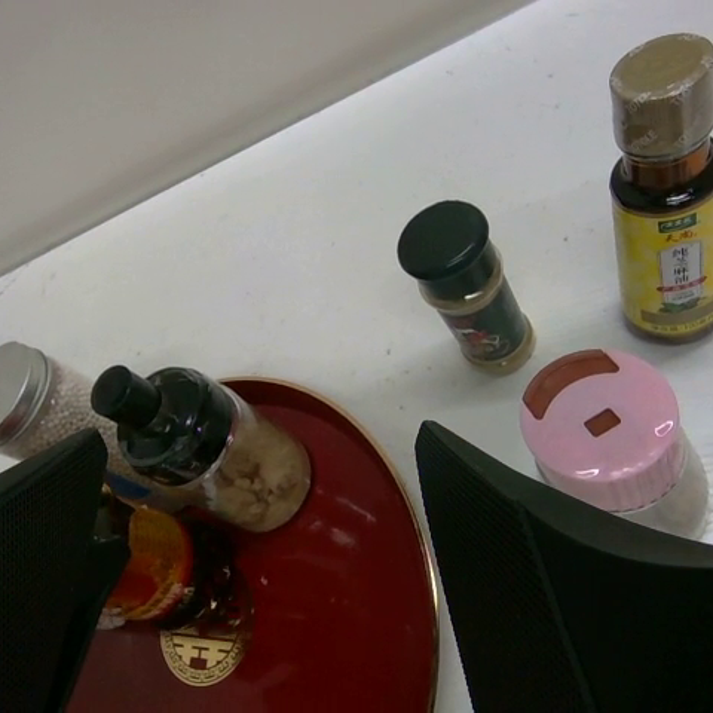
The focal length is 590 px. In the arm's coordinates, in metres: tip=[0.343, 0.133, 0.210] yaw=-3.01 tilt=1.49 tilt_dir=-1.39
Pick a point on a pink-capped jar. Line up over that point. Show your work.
Pink-capped jar: pixel (600, 430)
Spot straight below the gripper: (482, 587)
Offset right in the picture ≈ 0.073 m
Offset up in the picture ≈ 0.018 m
Picture right, in the arm's axes = (cos(yaw), sin(yaw)) = (cos(-3.01), sin(-3.01)) = (-0.991, -0.131)
Picture up, in the arm's axes = (-sin(yaw), cos(yaw)) = (0.131, -0.991)
Move = offset right · picture right + offset up · picture up = 0.073 · (-0.991, -0.131) + 0.018 · (0.131, -0.991) = (-0.070, -0.027) m
Target = tip + move = (0.343, 0.133) + (-0.070, -0.027) = (0.273, 0.106) m
Length of the move = √((-0.070)² + (-0.027)²) = 0.075 m
Already lined up (within 0.02 m)? 0.075 ≥ 0.02, so no
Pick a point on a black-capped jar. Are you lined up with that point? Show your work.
Black-capped jar: pixel (446, 251)
Spot straight below the gripper: (482, 587)
Offset right in the picture ≈ 0.039 m, ignoring height (the point only appears left of the landing spot because of the viewpoint)
Offset up in the picture ≈ 0.113 m
Picture right, in the arm's axes = (cos(yaw), sin(yaw)) = (cos(-3.01), sin(-3.01)) = (-0.991, -0.131)
Picture up, in the arm's axes = (-sin(yaw), cos(yaw)) = (0.131, -0.991)
Move = offset right · picture right + offset up · picture up = 0.039 · (-0.991, -0.131) + 0.113 · (0.131, -0.991) = (-0.024, -0.117) m
Target = tip + move = (0.343, 0.133) + (-0.024, -0.117) = (0.319, 0.016) m
Length of the move = √((-0.024)² + (-0.117)²) = 0.119 m
Lined up (within 0.02 m)? 0.119 ≥ 0.02, so no
